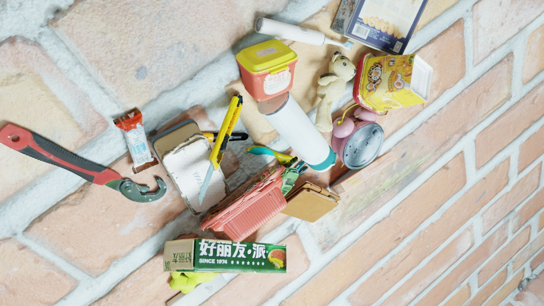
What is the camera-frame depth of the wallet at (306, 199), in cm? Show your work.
Edge pixels: (288, 195), (331, 210)
Real span across the line of sight ≈ 10.6 cm
Span in pixels = √((331 - 288)² + (210 - 195)²) = 46 px
Focal length ≈ 390 px
Depth = focal length · real span / span in pixels = 390 · 10.6 / 46 = 89.9 cm
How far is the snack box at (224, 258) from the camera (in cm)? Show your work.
Edge pixels: (163, 255), (286, 256)
Real span across the line of sight ≈ 25.2 cm
Span in pixels = √((286 - 163)² + (256 - 255)²) = 123 px
Depth = focal length · real span / span in pixels = 390 · 25.2 / 123 = 79.9 cm
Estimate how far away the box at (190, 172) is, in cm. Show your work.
Edge pixels: (168, 128), (215, 205)
Real span across the line of sight ≈ 15.7 cm
Span in pixels = √((215 - 168)² + (205 - 128)²) = 90 px
Depth = focal length · real span / span in pixels = 390 · 15.7 / 90 = 68.0 cm
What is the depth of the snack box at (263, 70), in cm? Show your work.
Edge pixels: (240, 76), (297, 56)
Real span across the line of sight ≈ 10.4 cm
Span in pixels = √((297 - 240)² + (76 - 56)²) = 60 px
Depth = focal length · real span / span in pixels = 390 · 10.4 / 60 = 67.6 cm
